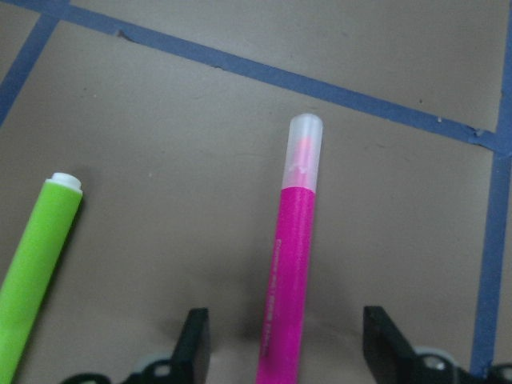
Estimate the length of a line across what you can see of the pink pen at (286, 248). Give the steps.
Physical size: about 1.5 cm
Endpoints: (274, 247), (309, 251)
Size in pixels = sqrt((309 - 274)^2 + (251 - 247)^2) = 35 px
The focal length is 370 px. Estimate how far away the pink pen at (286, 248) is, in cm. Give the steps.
Depth = focal length * physical size / size in pixels = 370 * 1.5 / 35 = 15.9 cm
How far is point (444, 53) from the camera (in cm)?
20.1
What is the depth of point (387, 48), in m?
0.199
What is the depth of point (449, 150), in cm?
18.4
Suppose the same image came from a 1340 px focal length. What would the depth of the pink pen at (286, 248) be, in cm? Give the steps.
Depth = focal length * physical size / size in pixels = 1340 * 1.5 / 35 = 57.4 cm
